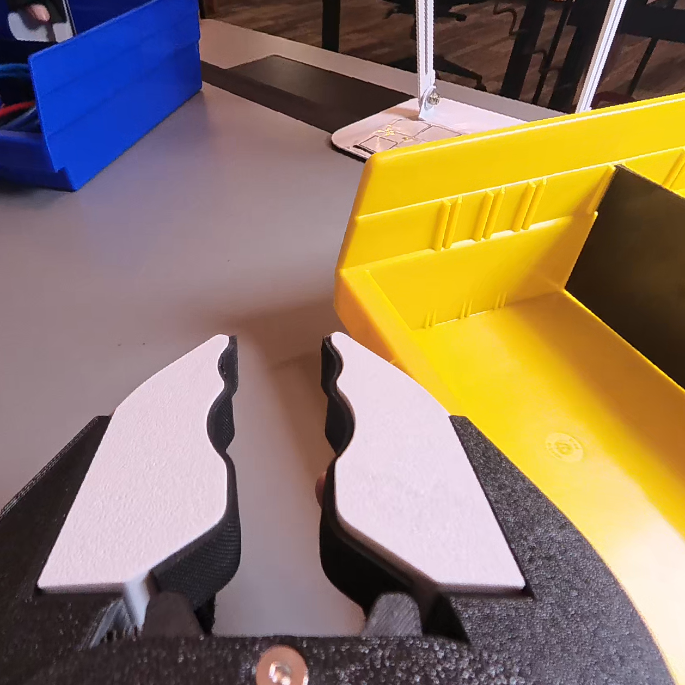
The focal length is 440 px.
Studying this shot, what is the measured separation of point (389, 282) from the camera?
23.3cm

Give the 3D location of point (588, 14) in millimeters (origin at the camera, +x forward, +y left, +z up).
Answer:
(1440, -686, 935)

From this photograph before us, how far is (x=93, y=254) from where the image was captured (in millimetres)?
306

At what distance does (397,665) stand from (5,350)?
281 mm

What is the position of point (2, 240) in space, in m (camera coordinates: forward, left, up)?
(0.313, 0.266, 0.079)

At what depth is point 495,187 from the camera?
0.737ft

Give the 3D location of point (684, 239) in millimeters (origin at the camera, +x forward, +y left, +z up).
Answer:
(226, -152, 45)

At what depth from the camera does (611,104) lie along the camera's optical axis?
1781 millimetres

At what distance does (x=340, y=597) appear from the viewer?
16.3 centimetres

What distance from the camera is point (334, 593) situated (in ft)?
0.538

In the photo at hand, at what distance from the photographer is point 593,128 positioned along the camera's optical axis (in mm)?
228

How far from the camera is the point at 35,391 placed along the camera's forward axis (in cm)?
21.8

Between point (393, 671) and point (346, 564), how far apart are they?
0.89 inches

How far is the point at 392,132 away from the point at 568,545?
44.2cm

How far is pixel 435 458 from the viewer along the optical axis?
0.086 metres

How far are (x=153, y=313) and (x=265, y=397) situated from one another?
0.329 feet

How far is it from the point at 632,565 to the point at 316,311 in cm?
19.0

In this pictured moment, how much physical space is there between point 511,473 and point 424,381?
89mm
